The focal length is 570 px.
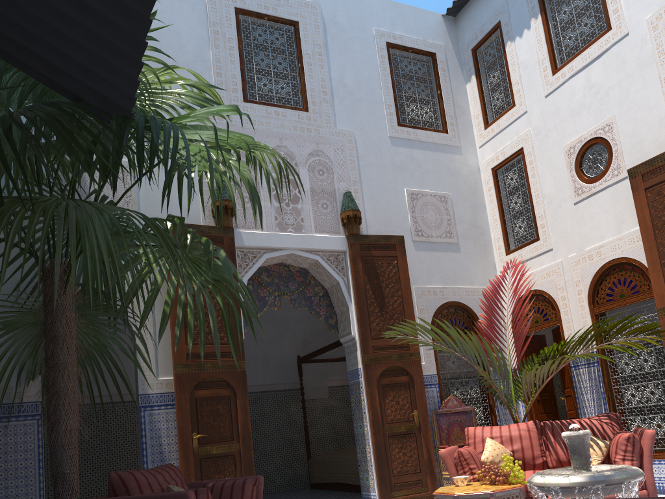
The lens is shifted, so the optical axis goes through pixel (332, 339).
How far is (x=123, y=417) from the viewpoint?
677 cm

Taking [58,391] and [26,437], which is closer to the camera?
[58,391]

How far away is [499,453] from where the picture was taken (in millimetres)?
4001

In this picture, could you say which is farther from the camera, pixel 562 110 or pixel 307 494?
pixel 307 494

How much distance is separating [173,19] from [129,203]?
1.82 meters

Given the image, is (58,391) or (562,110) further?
(562,110)

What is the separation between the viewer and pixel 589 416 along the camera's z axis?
5.01 m

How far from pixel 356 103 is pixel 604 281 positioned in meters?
2.91

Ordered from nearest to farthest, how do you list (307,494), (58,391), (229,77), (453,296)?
(58,391) → (229,77) → (453,296) → (307,494)

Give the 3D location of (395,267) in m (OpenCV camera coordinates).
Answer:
(0.59, -0.68, 5.34)

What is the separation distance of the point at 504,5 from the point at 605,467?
211 inches

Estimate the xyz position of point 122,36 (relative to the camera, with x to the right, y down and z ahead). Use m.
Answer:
(-0.73, -1.05, 1.98)

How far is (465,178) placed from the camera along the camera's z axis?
6.10 m

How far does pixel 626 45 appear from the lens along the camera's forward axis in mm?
4595

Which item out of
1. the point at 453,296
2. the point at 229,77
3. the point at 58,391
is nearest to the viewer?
the point at 58,391

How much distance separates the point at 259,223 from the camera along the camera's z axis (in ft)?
16.3

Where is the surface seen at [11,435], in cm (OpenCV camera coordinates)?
(-218, 65, 386)

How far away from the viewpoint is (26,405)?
3.93 metres

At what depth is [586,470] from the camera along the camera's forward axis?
2139 millimetres

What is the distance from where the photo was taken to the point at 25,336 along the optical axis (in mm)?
4011

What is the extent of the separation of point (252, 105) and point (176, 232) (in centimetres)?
241

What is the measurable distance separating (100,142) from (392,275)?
3403mm

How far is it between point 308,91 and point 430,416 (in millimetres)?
3305
